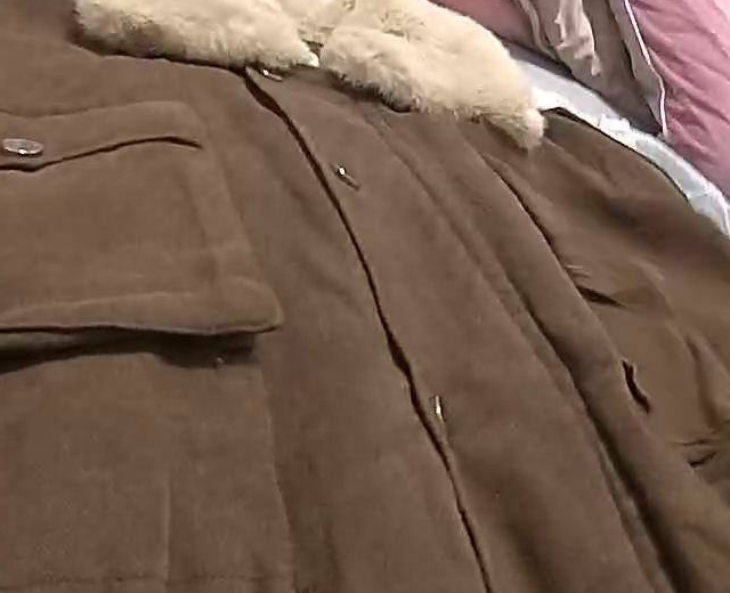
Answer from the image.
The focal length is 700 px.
(1) How much further from the lens than the spot at (645,238) is the spot at (605,22) (centimeters)?
Solution: 42.6
(2) How much further from the lens than the spot at (110,581) is the spot at (326,449) (centimeters)?
Solution: 4.4
(3) How much further from the lens than the spot at (317,514) is the spot at (215,171) (centimeters)?
Solution: 7.0
